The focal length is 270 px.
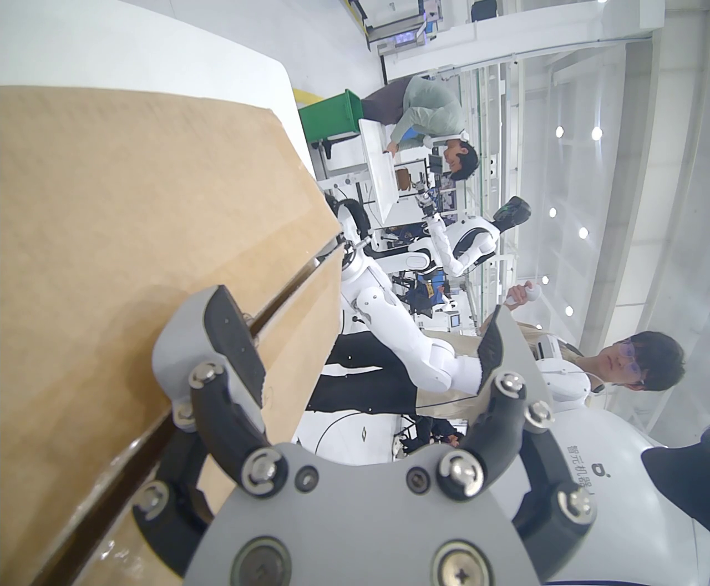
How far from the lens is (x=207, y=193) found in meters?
0.137

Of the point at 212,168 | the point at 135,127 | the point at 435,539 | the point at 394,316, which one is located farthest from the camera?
the point at 394,316

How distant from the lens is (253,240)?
0.160 metres

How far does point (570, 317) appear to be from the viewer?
217.17 inches

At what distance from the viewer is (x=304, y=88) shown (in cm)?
213.0

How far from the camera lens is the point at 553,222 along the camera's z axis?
5427 millimetres

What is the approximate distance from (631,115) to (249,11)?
4.919 meters

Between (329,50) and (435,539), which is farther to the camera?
(329,50)

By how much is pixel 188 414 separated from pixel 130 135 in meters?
0.116

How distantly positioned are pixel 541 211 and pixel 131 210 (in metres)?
6.774

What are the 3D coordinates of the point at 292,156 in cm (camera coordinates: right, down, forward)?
(-6.2, -11.9, 22.9)

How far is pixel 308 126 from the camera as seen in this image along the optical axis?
179.4cm

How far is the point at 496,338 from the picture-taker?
10.0 centimetres

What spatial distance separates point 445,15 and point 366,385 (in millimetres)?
6130

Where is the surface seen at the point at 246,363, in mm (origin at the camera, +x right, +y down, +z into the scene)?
(-42, 26, 96)

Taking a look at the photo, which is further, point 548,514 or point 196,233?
point 196,233

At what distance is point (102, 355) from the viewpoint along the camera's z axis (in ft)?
0.273

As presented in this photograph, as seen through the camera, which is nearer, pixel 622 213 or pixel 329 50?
pixel 329 50

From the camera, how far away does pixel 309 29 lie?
222.5 cm

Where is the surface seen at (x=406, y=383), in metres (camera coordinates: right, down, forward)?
(0.159, 0.325, 0.946)

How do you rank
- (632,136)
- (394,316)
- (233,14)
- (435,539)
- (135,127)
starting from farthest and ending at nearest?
(632,136) > (233,14) > (394,316) > (135,127) > (435,539)

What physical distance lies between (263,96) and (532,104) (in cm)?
623.1

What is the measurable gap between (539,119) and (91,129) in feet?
21.654
